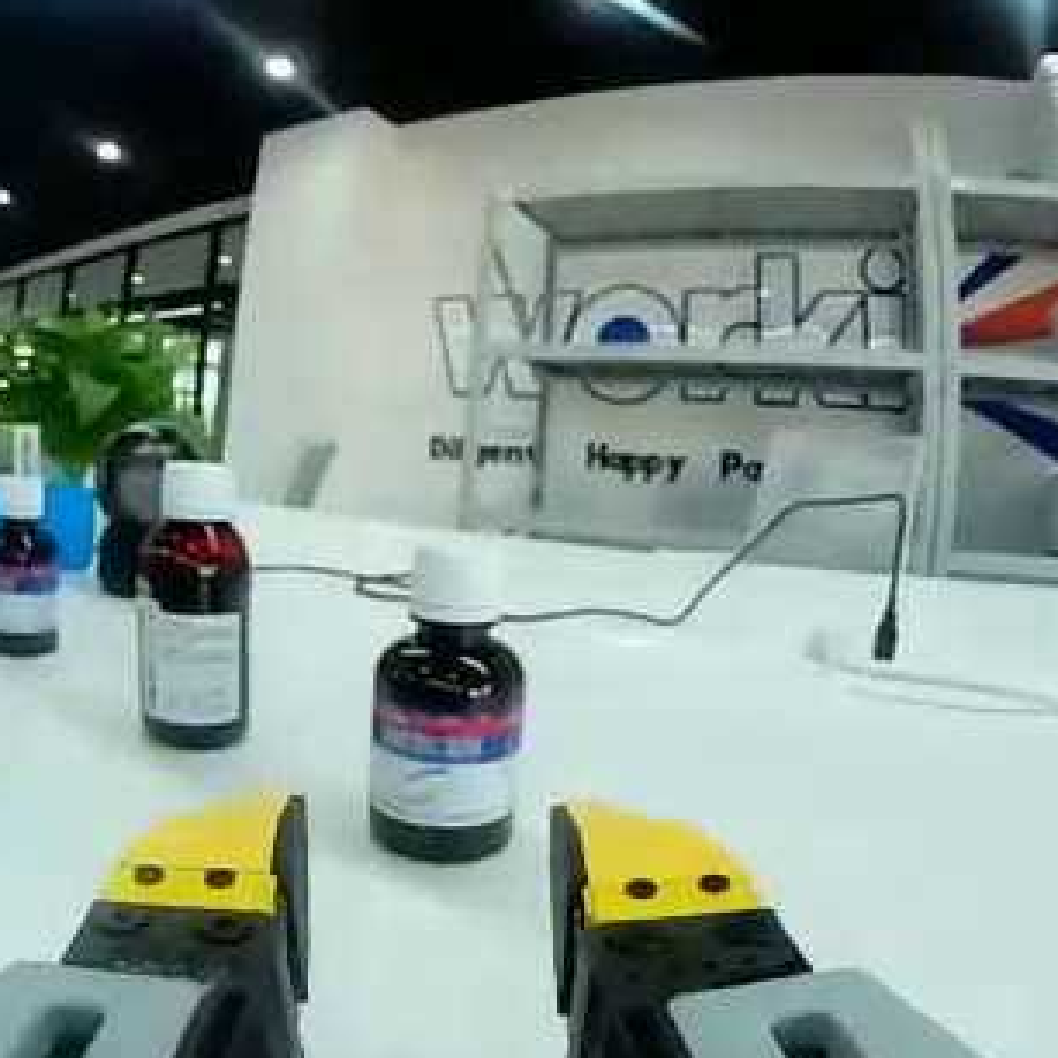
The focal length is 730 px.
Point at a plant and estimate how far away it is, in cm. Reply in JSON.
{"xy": [74, 378], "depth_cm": 80.5}
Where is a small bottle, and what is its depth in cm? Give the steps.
Position in the image: (451, 682)
Endpoints: (374, 700), (519, 706)
Apparent size = √((519 − 374)² + (706 − 700)²) = 145 px
Actual size ≈ 4.3 cm
Depth = focal length × actual size ÷ apparent size = 730 × 4.3 ÷ 145 = 21.6 cm
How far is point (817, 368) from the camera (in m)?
2.07
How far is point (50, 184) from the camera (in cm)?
447.1
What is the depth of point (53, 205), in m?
4.70
